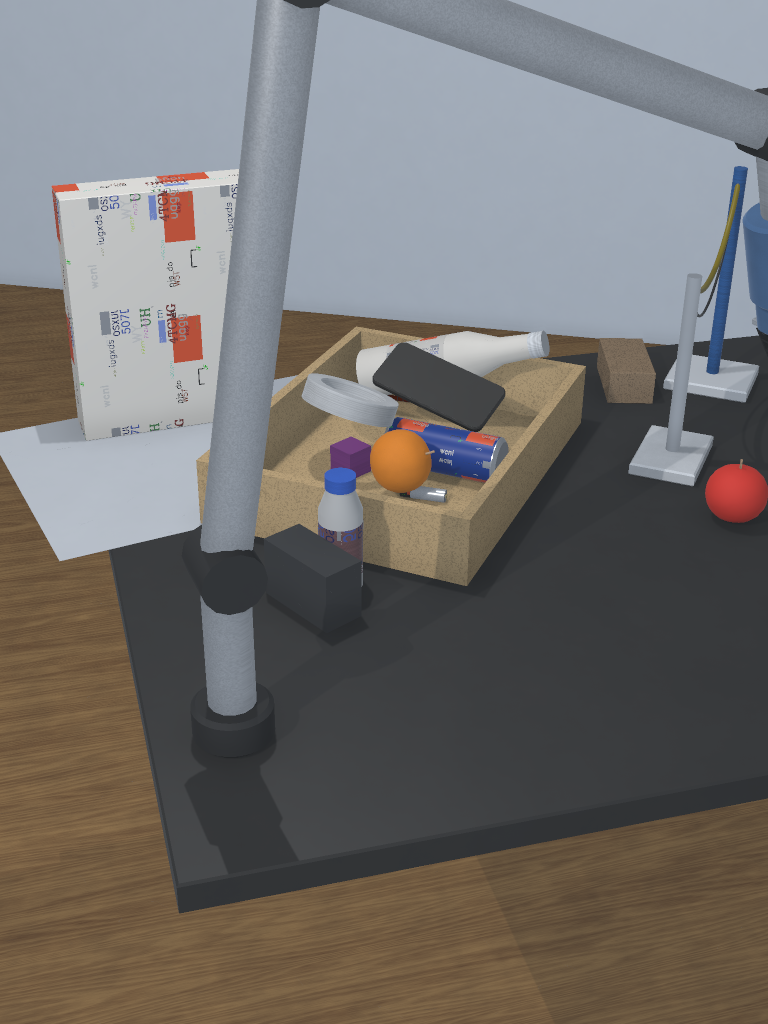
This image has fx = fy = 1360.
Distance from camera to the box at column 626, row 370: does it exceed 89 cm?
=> Yes
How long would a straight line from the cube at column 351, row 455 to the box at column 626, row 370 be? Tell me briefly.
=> 40 cm
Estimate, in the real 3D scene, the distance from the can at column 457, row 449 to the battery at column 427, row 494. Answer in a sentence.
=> It comes to 6 cm.
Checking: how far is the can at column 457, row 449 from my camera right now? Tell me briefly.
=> About 149 cm from the camera.
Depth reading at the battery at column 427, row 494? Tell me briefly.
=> Approximately 147 cm.
